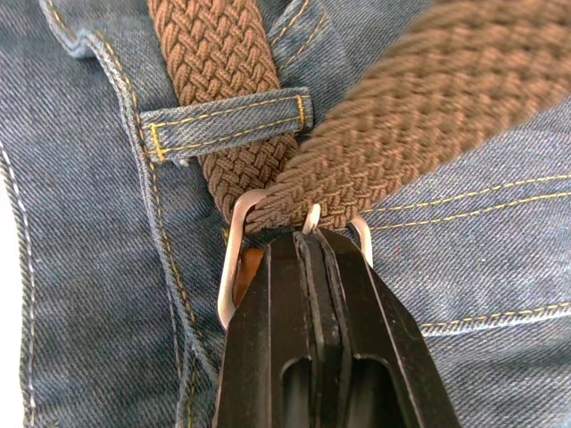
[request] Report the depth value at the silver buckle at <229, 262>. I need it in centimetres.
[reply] 9 cm
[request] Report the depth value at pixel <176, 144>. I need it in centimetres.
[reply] 10 cm
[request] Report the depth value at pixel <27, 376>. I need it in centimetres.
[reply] 9 cm
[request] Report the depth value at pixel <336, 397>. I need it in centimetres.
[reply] 6 cm
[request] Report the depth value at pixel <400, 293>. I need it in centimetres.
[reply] 10 cm
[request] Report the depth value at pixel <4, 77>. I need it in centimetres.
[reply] 10 cm
